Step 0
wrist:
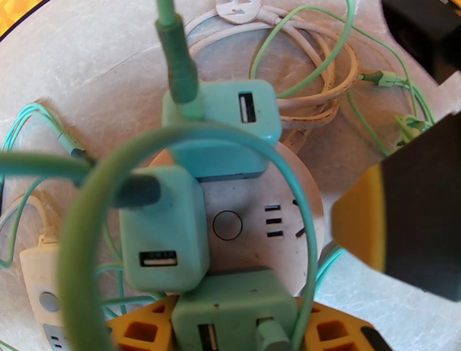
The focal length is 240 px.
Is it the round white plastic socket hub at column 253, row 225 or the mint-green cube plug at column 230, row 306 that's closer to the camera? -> the mint-green cube plug
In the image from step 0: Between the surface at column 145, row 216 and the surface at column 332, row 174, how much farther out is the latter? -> Depth difference is 8.1cm.
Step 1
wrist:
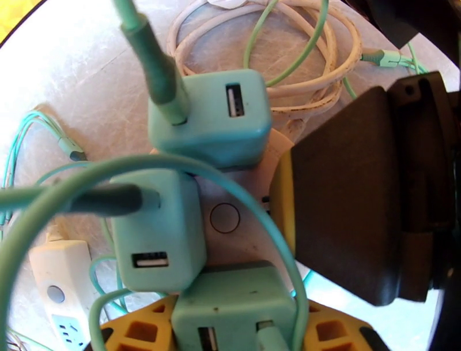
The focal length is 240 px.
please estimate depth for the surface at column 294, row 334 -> Approximately 6.2cm.
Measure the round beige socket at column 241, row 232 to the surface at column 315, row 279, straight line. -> Just about 6.7cm.
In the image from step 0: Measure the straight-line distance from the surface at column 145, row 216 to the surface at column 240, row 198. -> Straight line: 5.5cm.
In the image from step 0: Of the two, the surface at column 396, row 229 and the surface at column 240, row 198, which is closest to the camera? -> That would be the surface at column 396, row 229.
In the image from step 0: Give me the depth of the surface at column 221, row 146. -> That's 7.8cm.
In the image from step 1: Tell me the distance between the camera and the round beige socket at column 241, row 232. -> That's 11.3cm.
